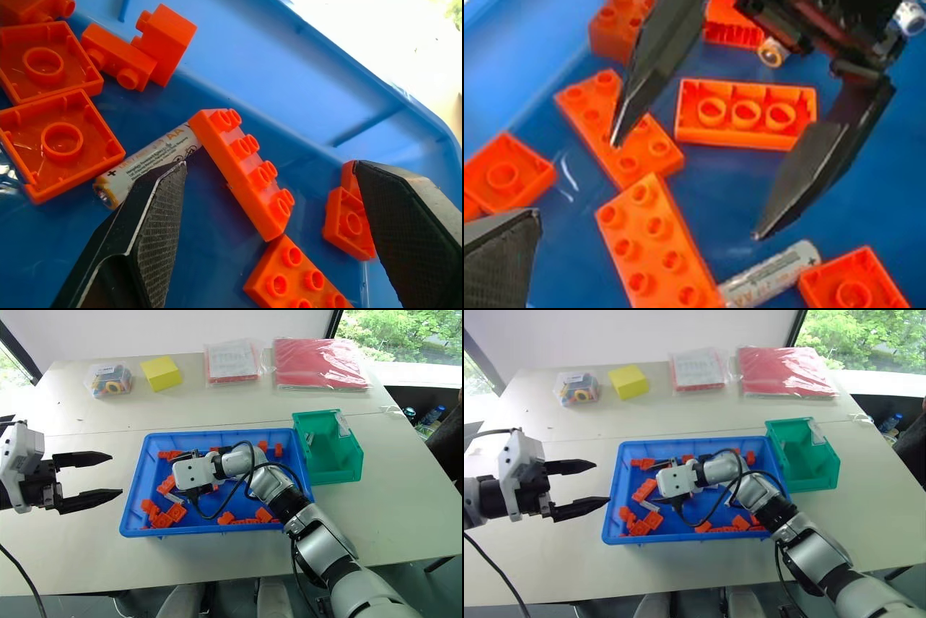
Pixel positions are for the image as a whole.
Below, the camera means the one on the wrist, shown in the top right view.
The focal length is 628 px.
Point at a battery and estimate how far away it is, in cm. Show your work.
Position in the image: (766, 278)
Edges: (721, 304), (817, 252)
Size in the image = √((817 − 721)² + (304 − 252)²) = 109 px
Actual size ≈ 4.0 cm
Depth = focal length × actual size / size in the image = 628 × 4.0 / 109 = 23.0 cm
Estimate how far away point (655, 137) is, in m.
0.261
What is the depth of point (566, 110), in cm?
26.8
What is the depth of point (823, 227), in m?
0.249
